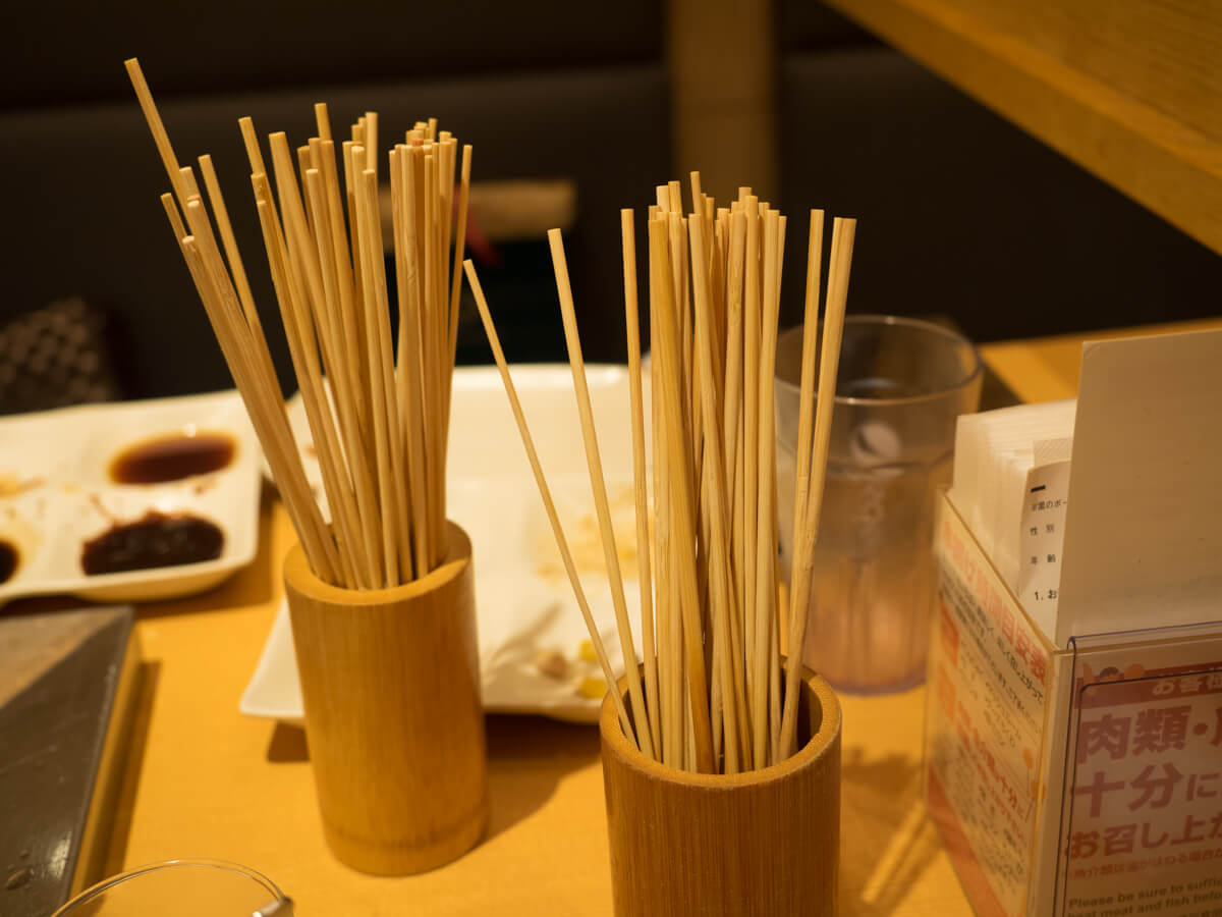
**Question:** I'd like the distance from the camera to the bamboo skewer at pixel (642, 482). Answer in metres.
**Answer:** 0.450

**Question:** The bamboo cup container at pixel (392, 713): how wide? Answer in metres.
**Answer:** 0.050

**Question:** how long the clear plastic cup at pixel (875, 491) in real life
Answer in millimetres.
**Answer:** 121

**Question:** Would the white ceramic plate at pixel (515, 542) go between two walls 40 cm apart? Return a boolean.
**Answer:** true

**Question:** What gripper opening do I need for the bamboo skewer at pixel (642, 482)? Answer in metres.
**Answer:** 0.003

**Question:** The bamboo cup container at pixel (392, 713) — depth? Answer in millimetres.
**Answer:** 506

